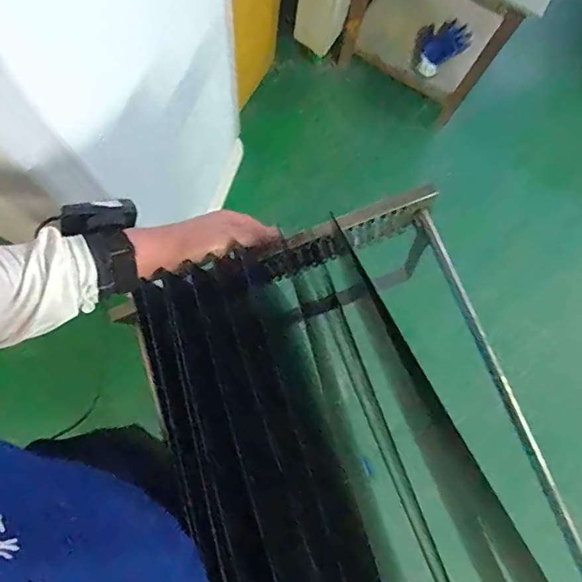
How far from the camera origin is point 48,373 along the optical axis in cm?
68.2

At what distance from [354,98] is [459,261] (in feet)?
2.765

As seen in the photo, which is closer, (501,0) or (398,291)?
(501,0)

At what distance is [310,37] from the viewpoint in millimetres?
1340

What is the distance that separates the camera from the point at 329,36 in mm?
1364

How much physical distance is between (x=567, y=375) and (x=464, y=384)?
112.0 centimetres

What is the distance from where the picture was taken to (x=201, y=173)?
3.437 ft

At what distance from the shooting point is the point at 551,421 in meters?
2.074

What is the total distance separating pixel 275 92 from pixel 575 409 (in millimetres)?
1747

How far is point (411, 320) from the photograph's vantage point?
1.400 meters

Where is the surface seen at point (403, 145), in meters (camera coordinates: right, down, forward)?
(0.378, -0.490, 1.623)

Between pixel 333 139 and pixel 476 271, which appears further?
pixel 476 271

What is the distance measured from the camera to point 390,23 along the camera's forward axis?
1.493m

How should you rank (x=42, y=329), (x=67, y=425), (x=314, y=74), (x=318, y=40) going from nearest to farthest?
(x=42, y=329), (x=67, y=425), (x=318, y=40), (x=314, y=74)

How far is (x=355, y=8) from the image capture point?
1.355 m

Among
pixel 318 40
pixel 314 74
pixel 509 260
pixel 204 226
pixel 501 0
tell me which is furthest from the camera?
pixel 509 260

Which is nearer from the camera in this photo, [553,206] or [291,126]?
[291,126]

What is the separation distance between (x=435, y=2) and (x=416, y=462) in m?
1.385

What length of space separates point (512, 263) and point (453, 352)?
2.675ft

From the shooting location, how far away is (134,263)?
1.447 ft

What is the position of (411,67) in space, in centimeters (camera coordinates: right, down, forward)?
(36.9, -68.2, 147.2)

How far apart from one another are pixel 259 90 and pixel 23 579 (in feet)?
5.141

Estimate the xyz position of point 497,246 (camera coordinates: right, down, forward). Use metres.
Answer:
(0.861, -0.188, 2.038)
